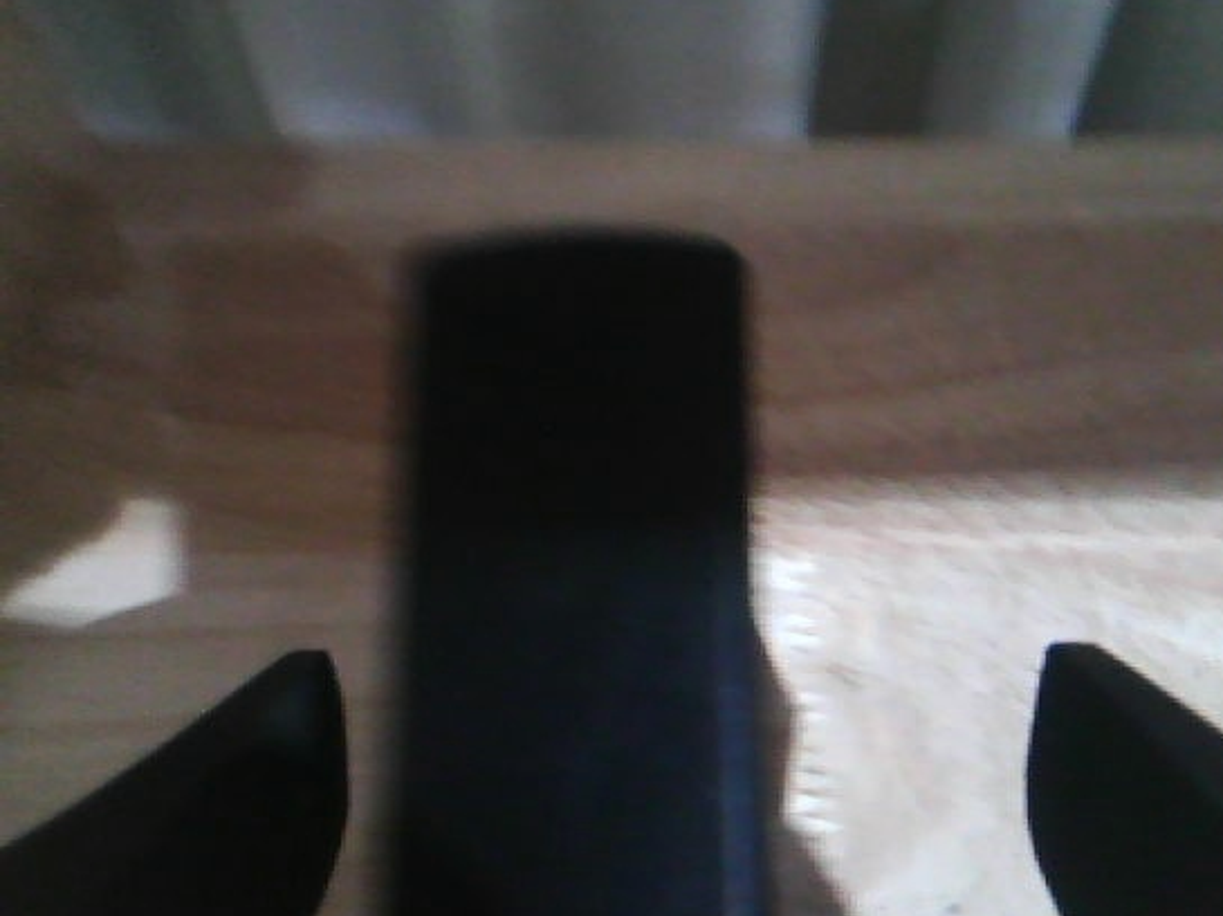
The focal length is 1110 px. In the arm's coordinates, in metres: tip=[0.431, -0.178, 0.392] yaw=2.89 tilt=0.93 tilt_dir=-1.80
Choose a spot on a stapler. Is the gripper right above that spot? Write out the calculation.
Stapler: at (573, 631)
Spot straight below the gripper: (688, 732)
Gap right in the image ≈ -0.012 m
Gap up in the image ≈ 0.009 m
Image right, in the arm's axes = (cos(yaw), sin(yaw)) = (cos(2.89), sin(2.89)) = (-0.969, 0.249)
Image up, in the arm's axes = (-sin(yaw), cos(yaw)) = (-0.249, -0.969)
Move = gap right × image right + gap up × image up = -0.012 × (-0.969, 0.249) + 0.009 × (-0.249, -0.969) = (0.009, -0.012) m
Goal = tip + move = (0.431, -0.178) + (0.009, -0.012) = (0.440, -0.190) m
Length of the move = √(0.009² + (-0.012)²) = 0.015 m
Lined up (within 0.02 m)? 0.015 < 0.02, so yes
